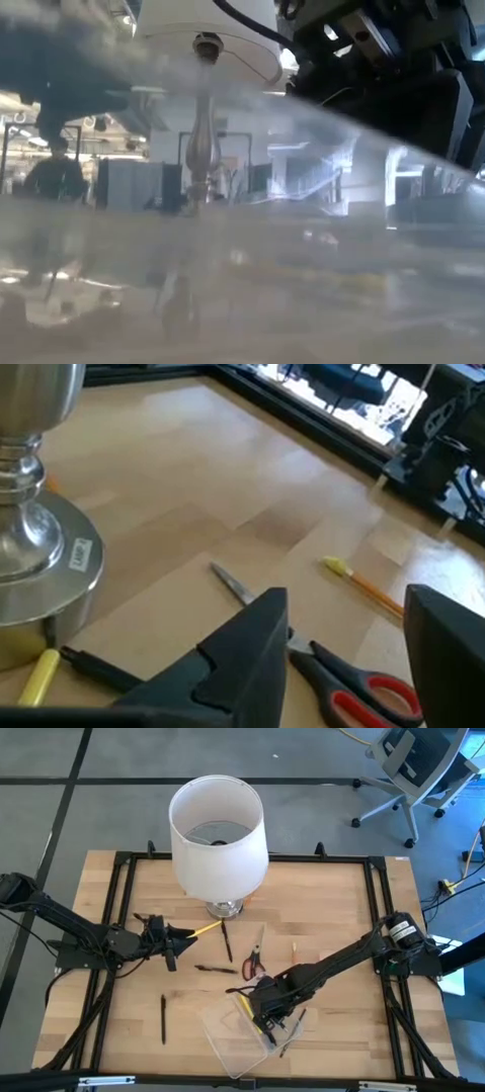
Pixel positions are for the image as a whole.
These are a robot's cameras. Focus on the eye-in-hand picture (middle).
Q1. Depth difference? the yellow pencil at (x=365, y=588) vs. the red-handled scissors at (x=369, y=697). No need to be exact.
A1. 12 centimeters.

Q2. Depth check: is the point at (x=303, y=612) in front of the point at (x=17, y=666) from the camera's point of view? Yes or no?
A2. No.

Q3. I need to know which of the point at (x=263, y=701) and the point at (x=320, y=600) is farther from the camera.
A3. The point at (x=320, y=600).

